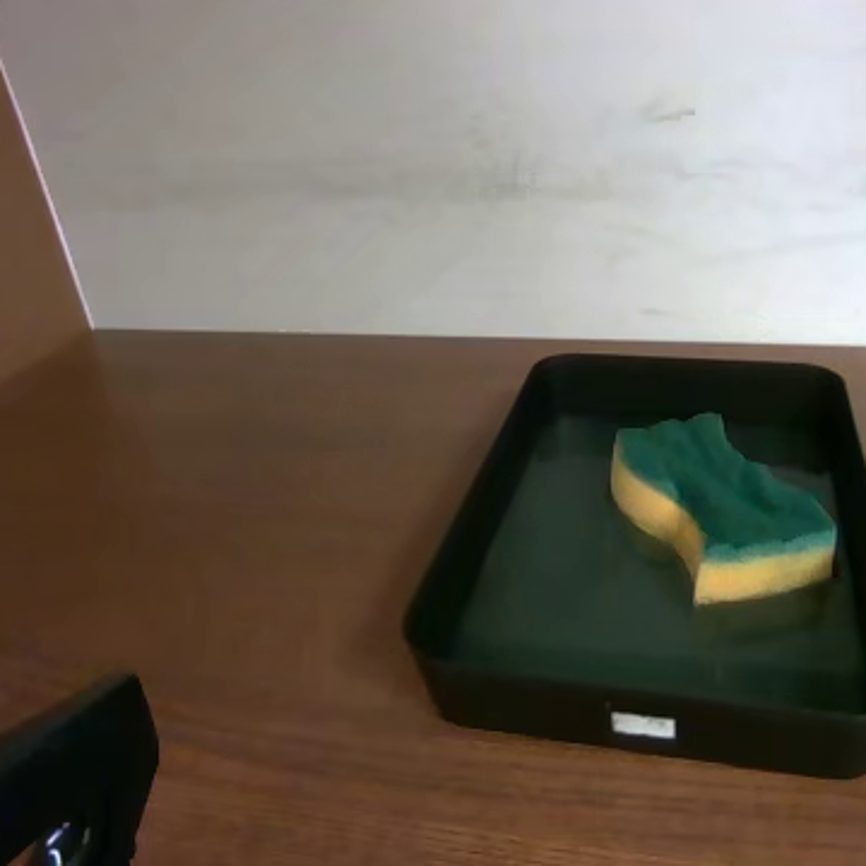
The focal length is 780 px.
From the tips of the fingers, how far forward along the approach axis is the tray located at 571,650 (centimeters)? 19.0 cm
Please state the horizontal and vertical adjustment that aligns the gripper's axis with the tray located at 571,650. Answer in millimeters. right 12 mm and down 158 mm
